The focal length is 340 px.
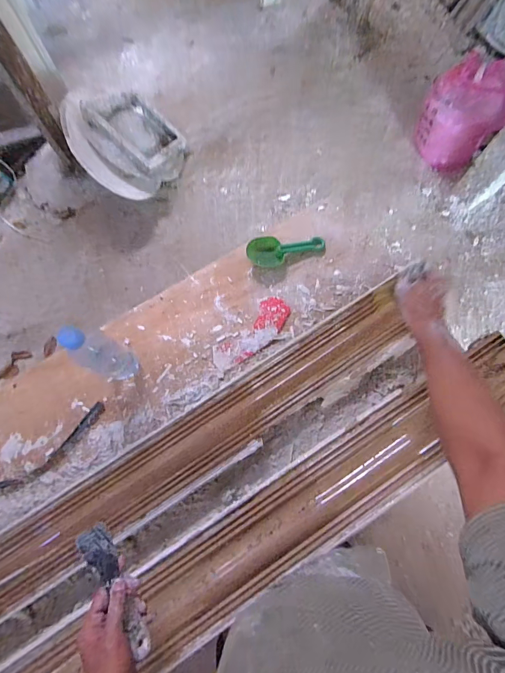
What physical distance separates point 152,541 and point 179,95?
2.277 meters

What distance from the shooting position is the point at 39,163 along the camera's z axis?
5.910 feet

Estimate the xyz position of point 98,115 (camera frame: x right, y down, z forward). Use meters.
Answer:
(-0.688, -0.989, 1.531)

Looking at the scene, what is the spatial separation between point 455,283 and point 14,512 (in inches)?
71.21

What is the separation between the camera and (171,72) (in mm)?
2085

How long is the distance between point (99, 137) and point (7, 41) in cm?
39.5

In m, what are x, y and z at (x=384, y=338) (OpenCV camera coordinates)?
(0.264, 0.004, 0.685)

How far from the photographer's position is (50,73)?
5.194 feet

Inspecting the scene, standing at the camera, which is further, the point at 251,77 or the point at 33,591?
the point at 251,77

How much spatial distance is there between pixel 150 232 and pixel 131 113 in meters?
0.568

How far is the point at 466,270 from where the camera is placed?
1.672m

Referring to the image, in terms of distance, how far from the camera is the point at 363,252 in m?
0.796

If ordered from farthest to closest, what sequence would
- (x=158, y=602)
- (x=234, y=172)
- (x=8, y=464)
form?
(x=234, y=172) > (x=8, y=464) > (x=158, y=602)

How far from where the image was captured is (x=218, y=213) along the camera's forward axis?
177.2cm

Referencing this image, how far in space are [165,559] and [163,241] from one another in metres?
1.506

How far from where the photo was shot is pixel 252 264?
77.8 cm

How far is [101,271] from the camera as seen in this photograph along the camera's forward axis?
1.734 m

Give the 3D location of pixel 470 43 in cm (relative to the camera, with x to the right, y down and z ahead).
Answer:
(129.5, -174.5, 203.6)

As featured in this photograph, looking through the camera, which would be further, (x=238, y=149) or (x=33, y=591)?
(x=238, y=149)

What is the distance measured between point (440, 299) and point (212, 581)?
60.7 cm

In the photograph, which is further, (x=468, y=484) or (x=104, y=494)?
(x=104, y=494)

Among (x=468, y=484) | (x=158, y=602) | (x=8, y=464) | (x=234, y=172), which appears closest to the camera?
(x=468, y=484)

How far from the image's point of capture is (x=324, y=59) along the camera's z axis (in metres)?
2.083
